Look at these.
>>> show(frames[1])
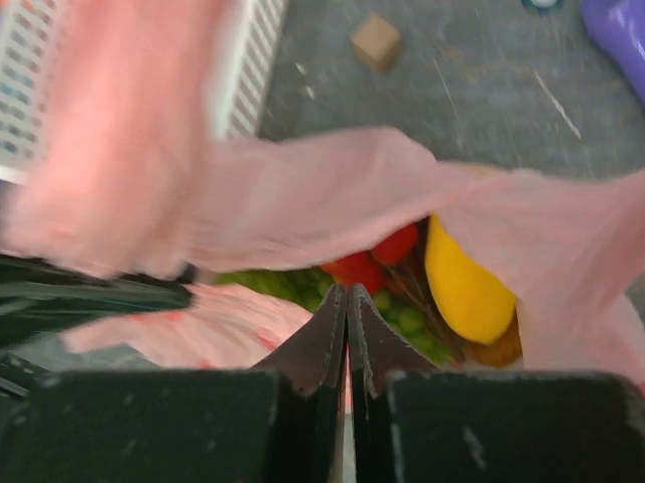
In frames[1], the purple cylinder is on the right.
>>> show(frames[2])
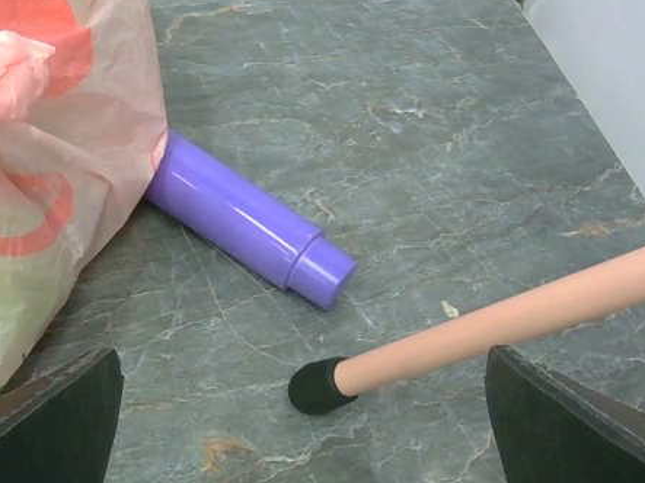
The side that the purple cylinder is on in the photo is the left.
